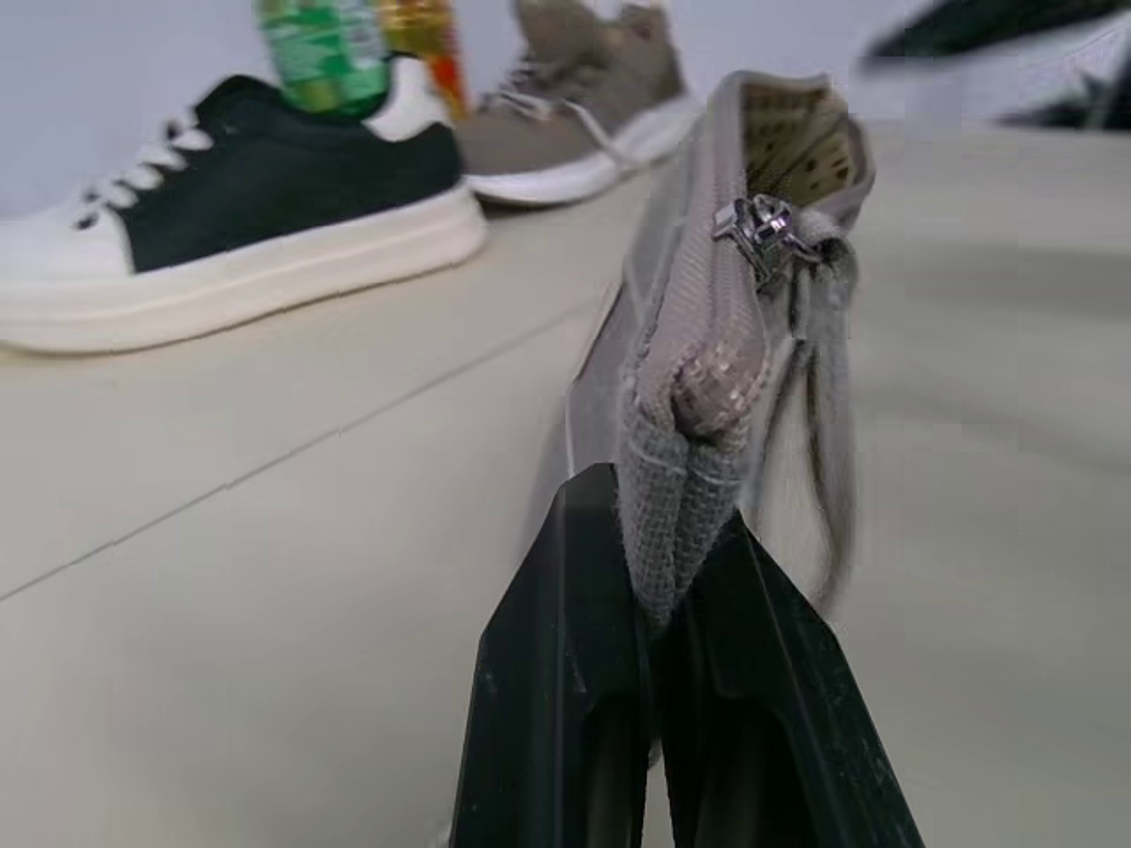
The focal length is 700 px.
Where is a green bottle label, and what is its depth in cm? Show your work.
Pixel: (327, 48)
Edge pixels: (274, 56), (382, 56)
Size in pixels = 382 − 274 = 108 px
True size ≈ 5.3 cm
Depth = focal length × true size / size in pixels = 700 × 5.3 / 108 = 34.4 cm
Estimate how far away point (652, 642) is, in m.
0.066
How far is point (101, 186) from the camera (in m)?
0.344
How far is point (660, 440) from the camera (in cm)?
6.1
